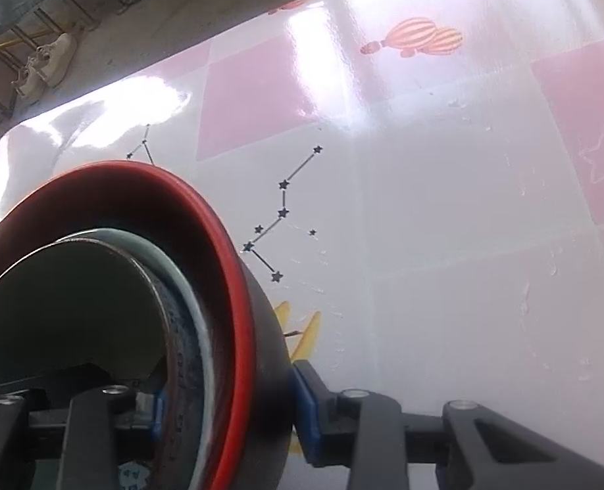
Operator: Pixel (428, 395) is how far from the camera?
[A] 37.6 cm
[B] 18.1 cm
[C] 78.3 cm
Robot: B
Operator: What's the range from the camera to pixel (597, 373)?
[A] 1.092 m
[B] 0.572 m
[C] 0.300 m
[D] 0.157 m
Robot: D
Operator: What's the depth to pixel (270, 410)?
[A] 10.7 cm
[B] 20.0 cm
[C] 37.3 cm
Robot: A
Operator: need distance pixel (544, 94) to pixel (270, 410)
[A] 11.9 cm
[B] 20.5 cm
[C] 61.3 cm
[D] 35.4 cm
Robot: B
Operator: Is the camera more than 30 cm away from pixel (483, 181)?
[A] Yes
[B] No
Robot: B
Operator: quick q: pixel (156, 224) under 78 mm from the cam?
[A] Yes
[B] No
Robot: B
